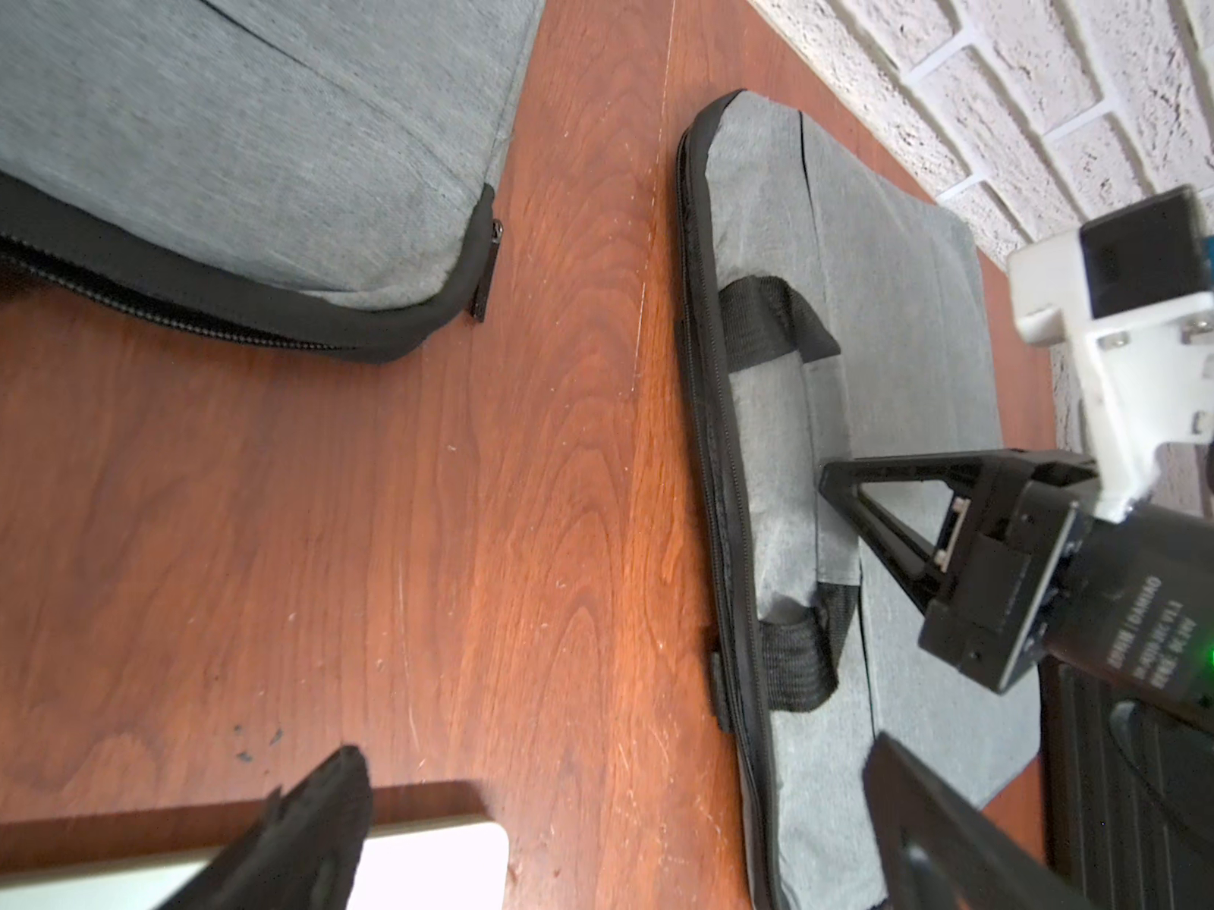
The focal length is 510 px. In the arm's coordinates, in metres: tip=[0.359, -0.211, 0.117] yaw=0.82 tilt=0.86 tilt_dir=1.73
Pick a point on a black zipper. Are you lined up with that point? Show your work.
Black zipper: at (721, 469)
Where the gripper would land if lowered straight down: (454, 662)
Offset right in the picture ~ 0.115 m
Offset up in the picture ~ 0.072 m
Picture right, in the arm's axes = (cos(yaw), sin(yaw)) = (cos(0.82), sin(0.82)) = (0.682, 0.731)
Picture up, in the arm's axes = (-sin(yaw), cos(yaw)) = (-0.731, 0.682)
Move = offset right * picture right + offset up * picture up = 0.115 * (0.682, 0.731) + 0.072 * (-0.731, 0.682) = (0.026, 0.133) m
Goal = tip + move = (0.359, -0.211) + (0.026, 0.133) = (0.385, -0.078) m
Distance to move = sqrt(0.026**2 + 0.133**2) = 0.136 m
Lined up (within 0.02 m)? 0.136 >= 0.02, so no
